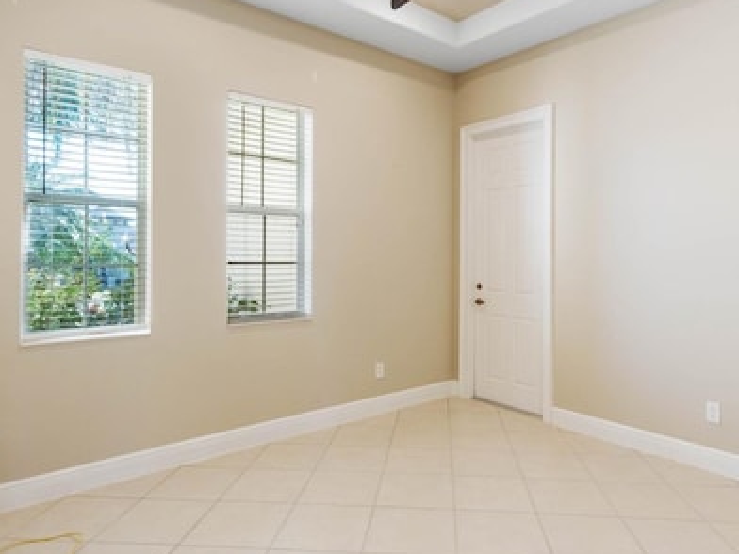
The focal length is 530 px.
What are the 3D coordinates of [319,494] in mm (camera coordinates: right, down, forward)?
(-251, 1147, 2876)

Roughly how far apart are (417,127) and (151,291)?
2464 mm

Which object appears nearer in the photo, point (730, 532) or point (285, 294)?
point (730, 532)

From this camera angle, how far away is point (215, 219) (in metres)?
3.40

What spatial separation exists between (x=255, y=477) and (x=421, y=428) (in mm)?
1289

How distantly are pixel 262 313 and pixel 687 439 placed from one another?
2.83 metres

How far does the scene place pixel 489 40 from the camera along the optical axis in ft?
12.7

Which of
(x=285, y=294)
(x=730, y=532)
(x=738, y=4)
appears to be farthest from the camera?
(x=285, y=294)

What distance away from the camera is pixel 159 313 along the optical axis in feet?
10.5

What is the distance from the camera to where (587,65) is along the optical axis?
3.59 metres

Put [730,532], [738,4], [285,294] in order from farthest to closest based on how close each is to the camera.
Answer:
1. [285,294]
2. [738,4]
3. [730,532]

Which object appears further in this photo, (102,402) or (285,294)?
(285,294)

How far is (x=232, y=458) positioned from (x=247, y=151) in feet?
6.49

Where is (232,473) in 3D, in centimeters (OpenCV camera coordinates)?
(-77, 113, 318)

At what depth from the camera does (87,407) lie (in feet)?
9.87

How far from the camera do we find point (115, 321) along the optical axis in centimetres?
315

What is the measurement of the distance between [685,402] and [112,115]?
12.4ft

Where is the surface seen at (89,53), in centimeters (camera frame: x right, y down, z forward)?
(-150, -121, 294)

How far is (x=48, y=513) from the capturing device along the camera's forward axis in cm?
275

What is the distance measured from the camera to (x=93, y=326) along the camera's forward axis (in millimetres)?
3073

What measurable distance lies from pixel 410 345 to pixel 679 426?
6.68ft

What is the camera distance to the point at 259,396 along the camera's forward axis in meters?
3.63

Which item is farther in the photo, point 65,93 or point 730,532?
point 65,93
